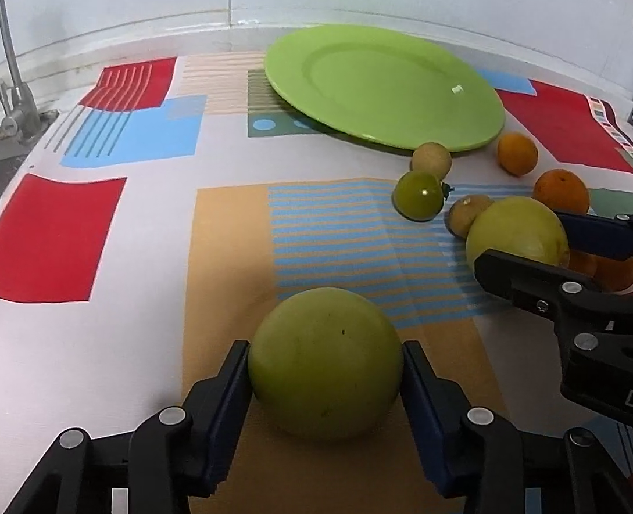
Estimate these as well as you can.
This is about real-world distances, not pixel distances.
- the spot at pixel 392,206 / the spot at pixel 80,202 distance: 191 mm
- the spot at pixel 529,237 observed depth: 129 mm
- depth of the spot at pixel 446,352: 143 mm
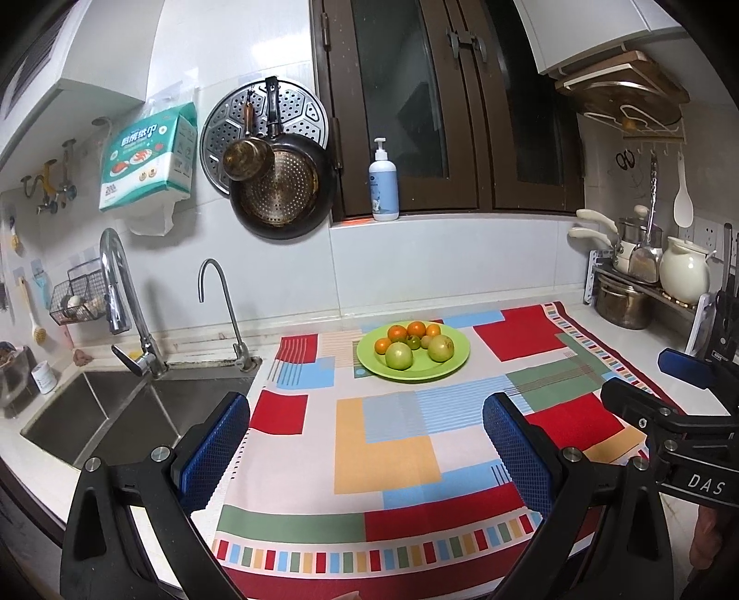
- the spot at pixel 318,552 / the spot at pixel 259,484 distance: 123 mm
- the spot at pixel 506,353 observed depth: 518 mm
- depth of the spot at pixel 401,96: 543 mm
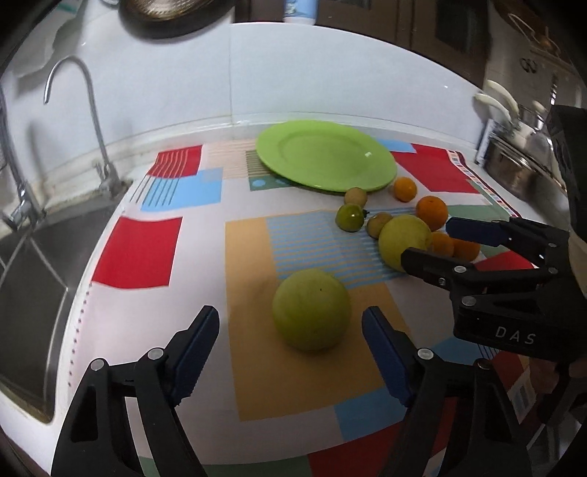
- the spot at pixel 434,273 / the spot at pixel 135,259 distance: 241 mm
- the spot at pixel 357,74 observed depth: 333 mm
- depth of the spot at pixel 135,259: 179 mm
